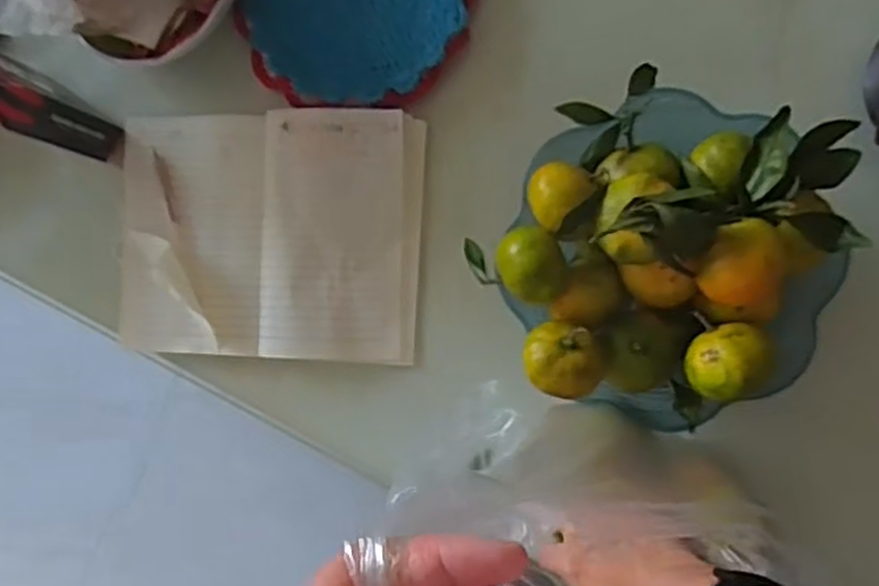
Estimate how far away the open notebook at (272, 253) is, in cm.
64.2
